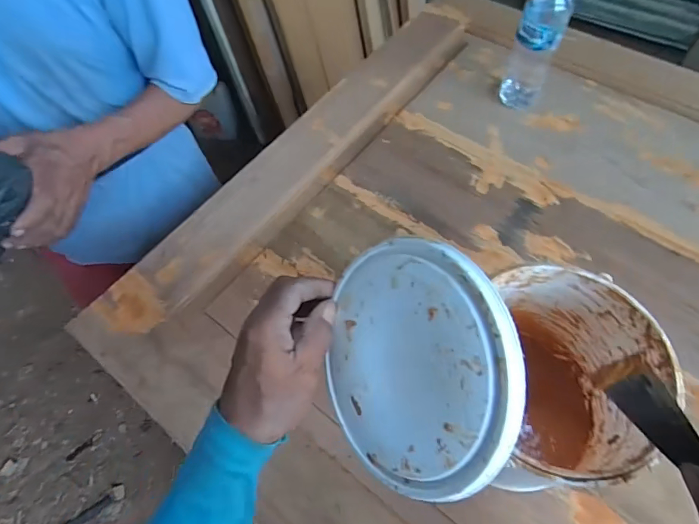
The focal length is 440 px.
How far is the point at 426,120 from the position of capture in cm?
76.8

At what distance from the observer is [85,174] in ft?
1.780

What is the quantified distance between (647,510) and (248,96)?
1781 millimetres

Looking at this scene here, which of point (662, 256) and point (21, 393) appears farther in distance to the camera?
point (21, 393)

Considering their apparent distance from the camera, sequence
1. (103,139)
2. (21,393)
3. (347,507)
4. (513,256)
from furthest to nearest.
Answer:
(21,393) > (513,256) > (103,139) > (347,507)

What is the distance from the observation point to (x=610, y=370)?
30.9 centimetres

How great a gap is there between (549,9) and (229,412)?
67.8cm

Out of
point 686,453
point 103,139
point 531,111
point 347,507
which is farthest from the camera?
point 531,111

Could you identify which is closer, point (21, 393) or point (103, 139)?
point (103, 139)

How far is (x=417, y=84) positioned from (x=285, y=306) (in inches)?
24.68

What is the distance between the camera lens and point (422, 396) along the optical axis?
0.287 metres

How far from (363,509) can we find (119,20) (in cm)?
68.0

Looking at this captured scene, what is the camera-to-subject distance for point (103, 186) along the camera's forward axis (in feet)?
2.310

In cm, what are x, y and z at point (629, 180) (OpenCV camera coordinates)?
(46.3, -13.4, 71.5)

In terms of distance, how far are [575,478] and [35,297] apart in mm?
1785

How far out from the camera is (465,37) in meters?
0.864

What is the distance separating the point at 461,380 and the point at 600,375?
127 millimetres

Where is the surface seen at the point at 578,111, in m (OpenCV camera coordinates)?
(0.398, -0.261, 0.748)

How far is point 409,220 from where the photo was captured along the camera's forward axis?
0.666 meters

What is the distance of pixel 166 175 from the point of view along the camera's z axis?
2.525 ft

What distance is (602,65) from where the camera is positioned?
41.79 inches

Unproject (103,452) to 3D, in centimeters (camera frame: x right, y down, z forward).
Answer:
(-76.4, 58.9, 137.5)

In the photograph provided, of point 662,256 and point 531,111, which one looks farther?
point 531,111
